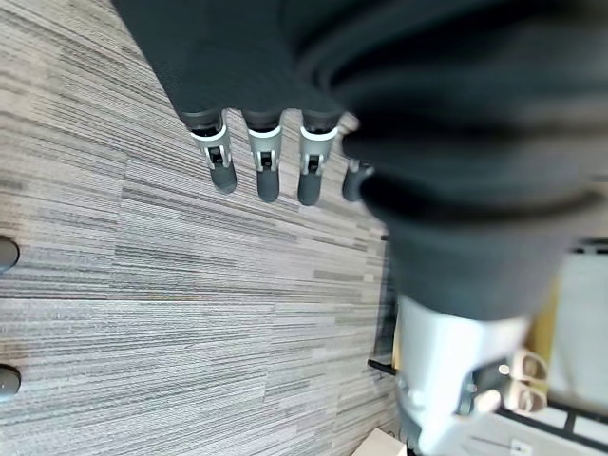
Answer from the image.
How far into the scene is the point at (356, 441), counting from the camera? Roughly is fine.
119 cm
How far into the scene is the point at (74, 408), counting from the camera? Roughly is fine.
53 cm
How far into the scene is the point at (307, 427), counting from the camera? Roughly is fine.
97 cm
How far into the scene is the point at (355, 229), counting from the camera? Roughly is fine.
109 cm
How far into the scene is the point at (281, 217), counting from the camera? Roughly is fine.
84 cm
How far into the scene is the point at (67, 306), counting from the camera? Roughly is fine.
51 cm
